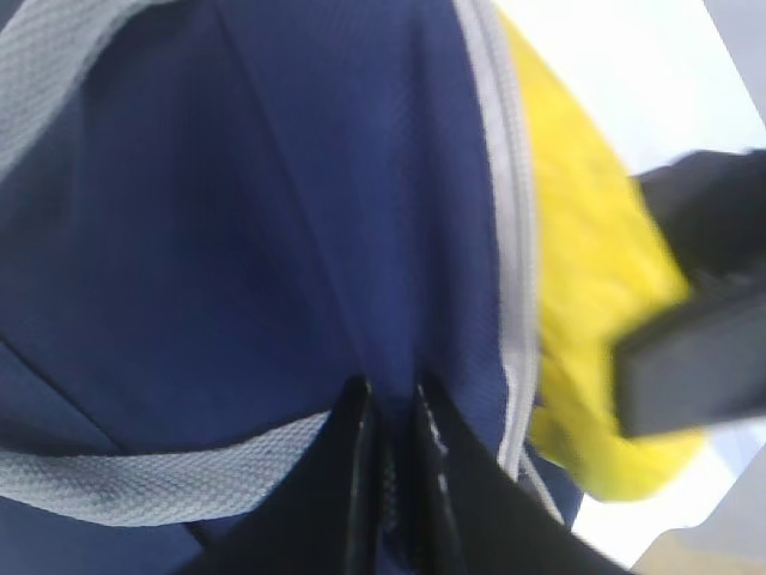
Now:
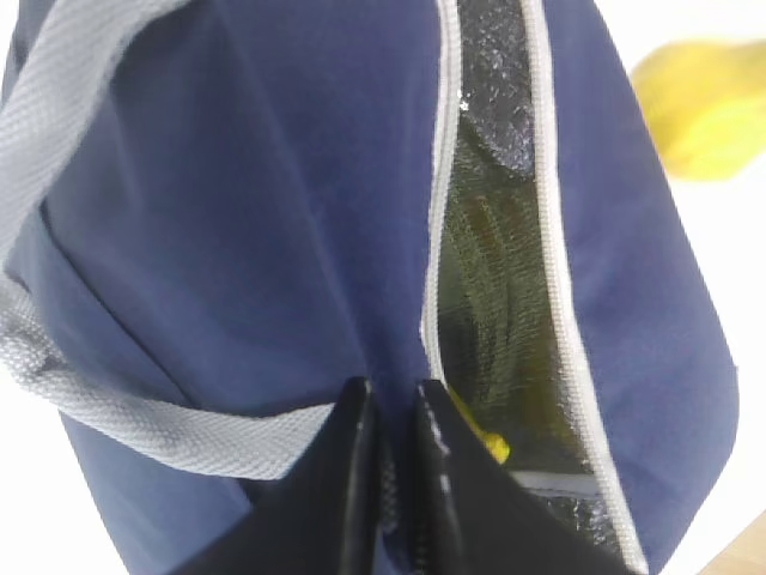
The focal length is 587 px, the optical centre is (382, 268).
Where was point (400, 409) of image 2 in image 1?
on the gripper
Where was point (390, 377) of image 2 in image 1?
moved
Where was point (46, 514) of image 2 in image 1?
out of view
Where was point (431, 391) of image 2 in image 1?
on the gripper
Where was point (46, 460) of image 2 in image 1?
out of view
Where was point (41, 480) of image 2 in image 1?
out of view
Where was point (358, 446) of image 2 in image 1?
on the gripper
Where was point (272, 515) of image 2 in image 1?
on the gripper
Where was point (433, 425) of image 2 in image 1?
on the gripper
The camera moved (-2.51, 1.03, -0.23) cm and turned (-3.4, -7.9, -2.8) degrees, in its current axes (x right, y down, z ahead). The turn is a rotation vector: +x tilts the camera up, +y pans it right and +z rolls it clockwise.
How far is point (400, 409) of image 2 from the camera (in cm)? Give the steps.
Match in image 1: it moves with the camera, so can't triangulate
Estimated depth ≈ 11.2 cm
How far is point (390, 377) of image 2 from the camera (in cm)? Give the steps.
Match in image 1: it moved, so can't triangulate
Estimated depth ≈ 11.8 cm
